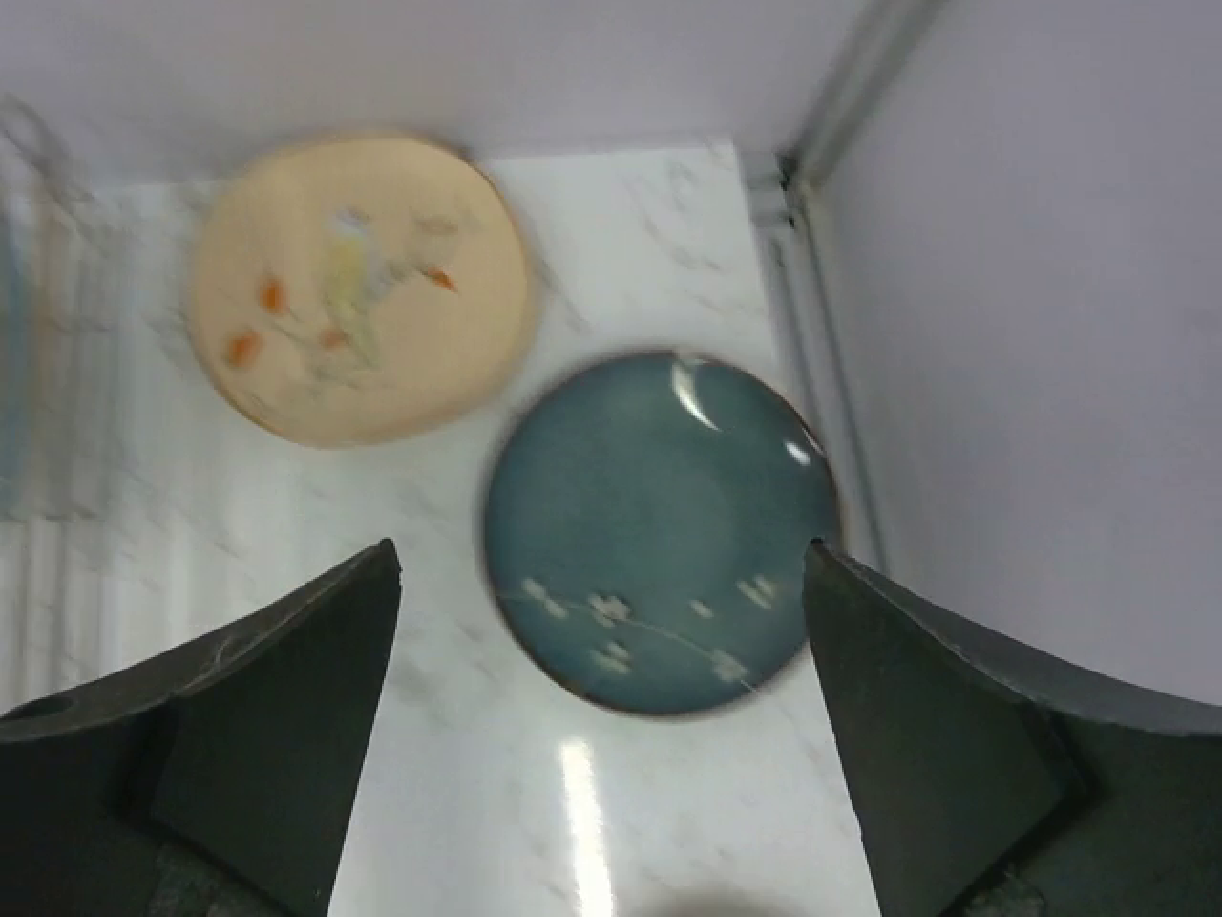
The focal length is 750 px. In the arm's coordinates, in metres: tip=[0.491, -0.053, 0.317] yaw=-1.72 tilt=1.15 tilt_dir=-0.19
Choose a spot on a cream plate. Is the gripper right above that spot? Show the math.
Cream plate: at (354, 287)
Spot straight below the gripper: (554, 639)
Offset right in the image ≈ -0.126 m
Offset up in the image ≈ 0.214 m
Image right, in the arm's axes = (cos(yaw), sin(yaw)) = (cos(-1.72), sin(-1.72)) = (-0.149, -0.989)
Image up, in the arm's axes = (-sin(yaw), cos(yaw)) = (0.989, -0.149)
Move = offset right × image right + offset up × image up = -0.126 × (-0.149, -0.989) + 0.214 × (0.989, -0.149) = (0.230, 0.093) m
Goal = tip + move = (0.491, -0.053) + (0.230, 0.093) = (0.721, 0.040) m
Length of the move = √(0.230² + 0.093²) = 0.248 m
Lined up (within 0.02 m)? 0.248 ≥ 0.02, so no
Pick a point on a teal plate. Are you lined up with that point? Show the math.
Teal plate: at (659, 533)
Spot straight below the gripper: (554, 639)
Offset right in the image ≈ 0.063 m
Offset up in the image ≈ 0.062 m
Image right, in the arm's axes = (cos(yaw), sin(yaw)) = (cos(-1.72), sin(-1.72)) = (-0.149, -0.989)
Image up, in the arm's axes = (-sin(yaw), cos(yaw)) = (0.989, -0.149)
Move = offset right × image right + offset up × image up = 0.063 × (-0.149, -0.989) + 0.062 × (0.989, -0.149) = (0.052, -0.072) m
Goal = tip + move = (0.491, -0.053) + (0.052, -0.072) = (0.543, -0.125) m
Length of the move = √(0.052² + (-0.072)²) = 0.089 m
Lined up (within 0.02 m)? 0.089 ≥ 0.02, so no
